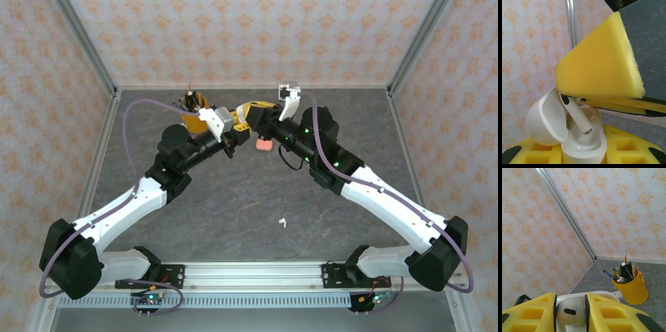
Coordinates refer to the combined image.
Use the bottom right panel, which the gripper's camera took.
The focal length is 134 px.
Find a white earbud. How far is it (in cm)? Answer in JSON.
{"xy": [570, 312], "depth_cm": 8.0}
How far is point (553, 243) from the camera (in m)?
0.767
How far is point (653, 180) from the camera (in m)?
0.429
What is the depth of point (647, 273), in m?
0.571
